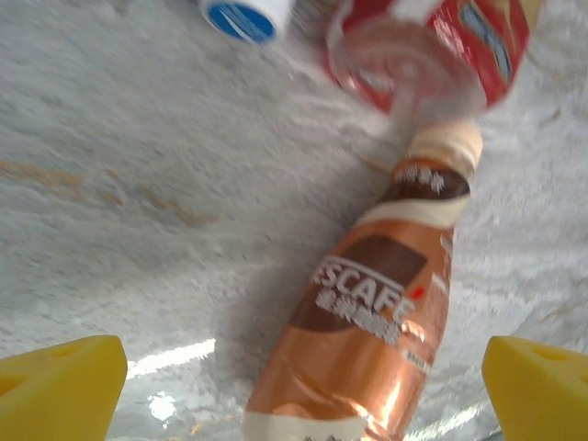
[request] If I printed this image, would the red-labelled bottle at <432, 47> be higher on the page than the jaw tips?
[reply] yes
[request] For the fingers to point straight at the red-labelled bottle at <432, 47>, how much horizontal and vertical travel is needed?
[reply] 1.7 in right, then 2.9 in up
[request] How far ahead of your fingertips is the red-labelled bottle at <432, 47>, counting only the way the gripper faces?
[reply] 2.8 in
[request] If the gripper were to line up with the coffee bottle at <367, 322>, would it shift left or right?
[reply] right
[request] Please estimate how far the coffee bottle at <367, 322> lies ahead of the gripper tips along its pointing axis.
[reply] 1.3 in
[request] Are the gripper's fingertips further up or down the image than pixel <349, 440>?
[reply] up
